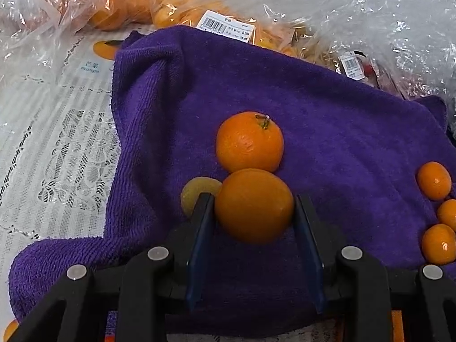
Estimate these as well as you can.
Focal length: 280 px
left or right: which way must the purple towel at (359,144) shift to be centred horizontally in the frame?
Left
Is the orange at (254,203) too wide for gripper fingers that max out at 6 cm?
No
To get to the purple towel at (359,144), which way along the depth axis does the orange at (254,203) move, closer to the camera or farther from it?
Farther
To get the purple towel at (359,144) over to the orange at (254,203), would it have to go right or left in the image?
Left
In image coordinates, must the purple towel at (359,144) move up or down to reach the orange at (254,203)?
Down
